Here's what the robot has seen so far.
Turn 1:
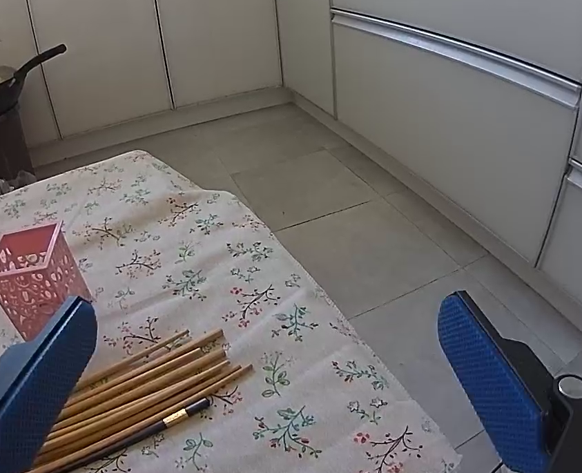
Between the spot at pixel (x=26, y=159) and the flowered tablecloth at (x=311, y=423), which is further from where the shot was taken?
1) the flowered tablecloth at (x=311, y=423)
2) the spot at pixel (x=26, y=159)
2) the spot at pixel (x=26, y=159)
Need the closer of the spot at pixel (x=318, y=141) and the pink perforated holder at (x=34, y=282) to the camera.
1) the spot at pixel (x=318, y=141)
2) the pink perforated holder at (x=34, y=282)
2) the pink perforated holder at (x=34, y=282)
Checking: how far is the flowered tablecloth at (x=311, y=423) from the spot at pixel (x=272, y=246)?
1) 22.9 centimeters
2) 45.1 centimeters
1) 22.9 centimeters
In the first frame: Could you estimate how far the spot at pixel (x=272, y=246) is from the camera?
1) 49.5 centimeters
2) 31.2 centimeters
1) 49.5 centimeters
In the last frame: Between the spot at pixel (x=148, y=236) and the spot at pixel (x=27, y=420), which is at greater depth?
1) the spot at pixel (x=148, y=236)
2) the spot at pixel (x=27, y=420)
1) the spot at pixel (x=148, y=236)
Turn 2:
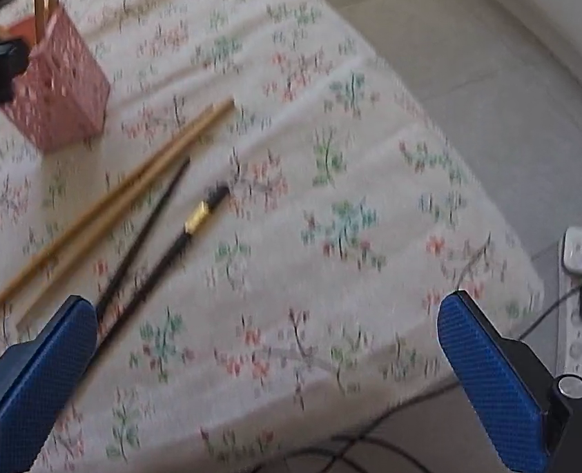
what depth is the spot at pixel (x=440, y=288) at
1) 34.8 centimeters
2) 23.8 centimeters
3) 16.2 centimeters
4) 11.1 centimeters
2) 23.8 centimeters
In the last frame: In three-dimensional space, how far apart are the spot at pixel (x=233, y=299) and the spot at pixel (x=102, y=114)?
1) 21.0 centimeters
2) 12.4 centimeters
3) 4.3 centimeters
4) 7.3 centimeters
1) 21.0 centimeters
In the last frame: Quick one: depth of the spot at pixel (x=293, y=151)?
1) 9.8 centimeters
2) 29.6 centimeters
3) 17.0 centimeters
2) 29.6 centimeters
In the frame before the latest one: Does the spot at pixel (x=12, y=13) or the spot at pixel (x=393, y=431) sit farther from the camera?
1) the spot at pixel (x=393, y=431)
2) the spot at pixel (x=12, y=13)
2) the spot at pixel (x=12, y=13)
